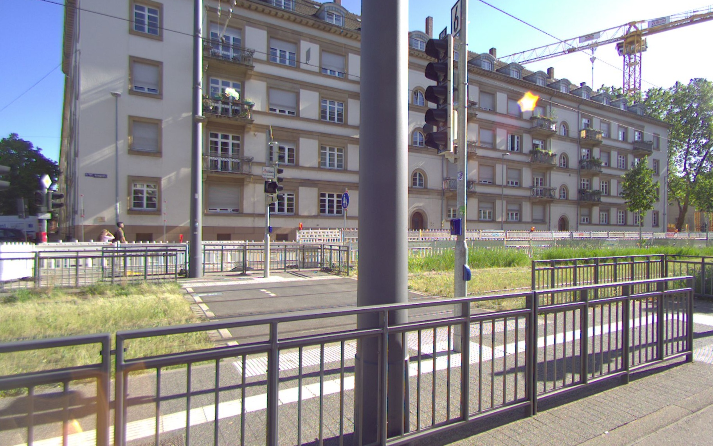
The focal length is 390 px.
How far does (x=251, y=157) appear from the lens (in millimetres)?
24517

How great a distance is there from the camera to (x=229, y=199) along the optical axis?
947 inches

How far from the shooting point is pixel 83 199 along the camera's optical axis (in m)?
20.4

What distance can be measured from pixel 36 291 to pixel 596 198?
153 feet

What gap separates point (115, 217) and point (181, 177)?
3.96m

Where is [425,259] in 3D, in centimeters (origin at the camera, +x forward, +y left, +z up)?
(1527, -278, -138)

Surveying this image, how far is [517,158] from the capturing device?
36.2m

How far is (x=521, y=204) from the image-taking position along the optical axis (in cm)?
3669

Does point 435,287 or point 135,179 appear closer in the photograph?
point 435,287

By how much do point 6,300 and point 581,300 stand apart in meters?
11.8

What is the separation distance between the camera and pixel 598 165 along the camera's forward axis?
42911 mm

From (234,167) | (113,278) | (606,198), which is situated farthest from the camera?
(606,198)

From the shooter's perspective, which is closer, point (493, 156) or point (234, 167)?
point (234, 167)

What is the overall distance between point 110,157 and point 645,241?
34332 mm

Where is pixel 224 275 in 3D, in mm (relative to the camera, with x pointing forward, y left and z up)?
(11908, 4038, -1559)

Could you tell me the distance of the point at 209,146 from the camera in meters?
23.9

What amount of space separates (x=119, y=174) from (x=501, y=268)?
19.9 m

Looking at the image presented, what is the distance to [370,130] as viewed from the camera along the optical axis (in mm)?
2481

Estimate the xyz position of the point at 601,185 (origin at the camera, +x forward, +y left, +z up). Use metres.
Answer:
(43.56, -28.08, 4.12)

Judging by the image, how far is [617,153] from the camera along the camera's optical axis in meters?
45.3

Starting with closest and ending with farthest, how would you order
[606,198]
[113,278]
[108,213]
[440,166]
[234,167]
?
1. [113,278]
2. [108,213]
3. [234,167]
4. [440,166]
5. [606,198]

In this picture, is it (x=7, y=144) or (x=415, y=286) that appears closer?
(x=415, y=286)

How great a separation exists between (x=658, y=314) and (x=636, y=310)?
35cm
